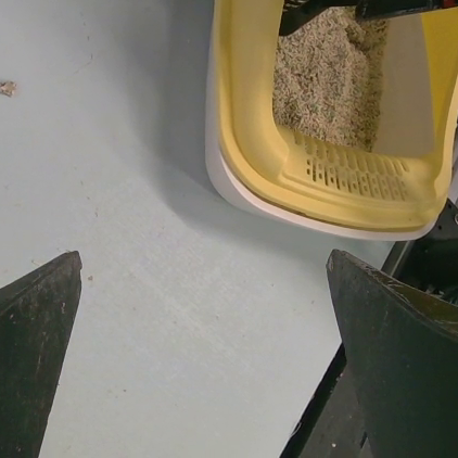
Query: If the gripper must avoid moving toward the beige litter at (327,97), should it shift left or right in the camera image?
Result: left
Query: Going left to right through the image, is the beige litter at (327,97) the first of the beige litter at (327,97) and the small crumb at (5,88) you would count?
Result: no
